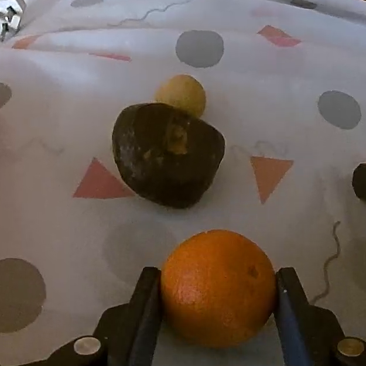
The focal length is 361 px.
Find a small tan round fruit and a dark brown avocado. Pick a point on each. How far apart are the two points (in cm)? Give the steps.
Small tan round fruit: pixel (182, 94), depth ≈ 17.9 cm
Dark brown avocado: pixel (169, 161), depth ≈ 14.1 cm
Offset across the image ≈ 3.7 cm
Depth offset = 17.9 − 14.1 = 3.8 cm
Straight-line distance = √(offset across the image² + depth offset²) = √(3.7² + 3.8²) = 5.3 cm
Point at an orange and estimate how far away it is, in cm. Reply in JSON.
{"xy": [218, 287], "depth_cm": 9.7}
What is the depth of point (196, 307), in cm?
9.7
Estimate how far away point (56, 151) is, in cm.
15.9
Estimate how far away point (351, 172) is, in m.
0.19
